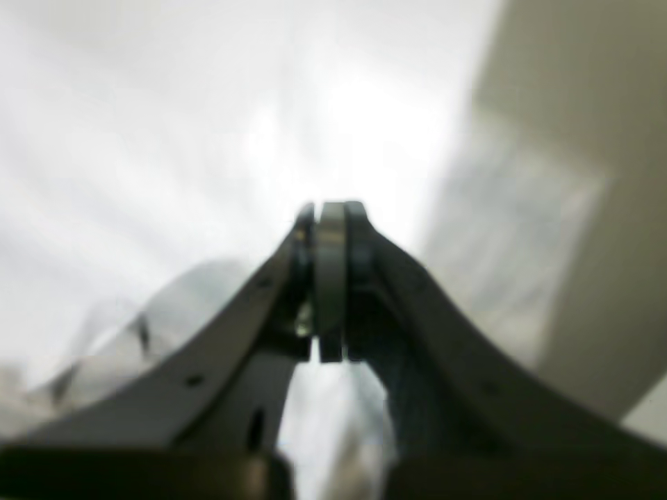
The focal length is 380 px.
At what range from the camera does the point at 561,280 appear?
0.218 meters

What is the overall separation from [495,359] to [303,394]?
14.0cm

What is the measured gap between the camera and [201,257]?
0.178 m

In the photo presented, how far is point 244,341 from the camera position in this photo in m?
0.068

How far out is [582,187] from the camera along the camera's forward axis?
8.58 inches

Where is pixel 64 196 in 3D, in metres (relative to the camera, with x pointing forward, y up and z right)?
(0.166, 0.023, -0.116)

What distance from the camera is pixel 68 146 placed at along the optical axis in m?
0.166

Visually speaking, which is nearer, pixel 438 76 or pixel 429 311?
pixel 429 311

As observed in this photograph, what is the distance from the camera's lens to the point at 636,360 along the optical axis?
0.230m

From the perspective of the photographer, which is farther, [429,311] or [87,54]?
[87,54]

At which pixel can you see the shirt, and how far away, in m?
(137, 139), 0.172 m

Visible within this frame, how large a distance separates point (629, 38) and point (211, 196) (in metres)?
0.257

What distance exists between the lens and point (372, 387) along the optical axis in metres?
0.196

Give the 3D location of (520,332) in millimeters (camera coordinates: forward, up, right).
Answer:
(212, -47, 105)

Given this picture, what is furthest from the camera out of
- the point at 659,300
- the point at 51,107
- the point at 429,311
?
the point at 659,300

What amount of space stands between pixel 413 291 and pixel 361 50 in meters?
0.156

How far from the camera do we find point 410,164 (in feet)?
0.653

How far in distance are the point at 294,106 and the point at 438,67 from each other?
0.263ft
